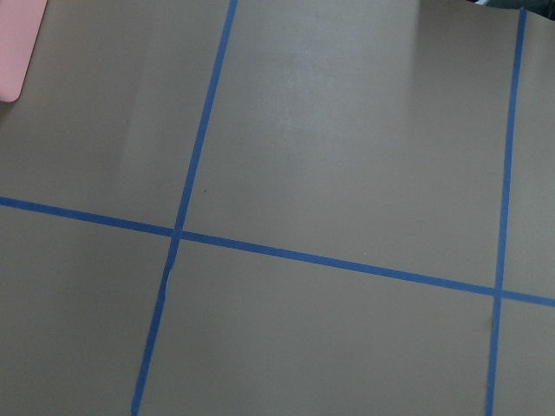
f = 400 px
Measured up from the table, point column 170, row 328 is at 0.0 cm.
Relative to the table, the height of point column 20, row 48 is 2.9 cm.
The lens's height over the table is 48.1 cm.
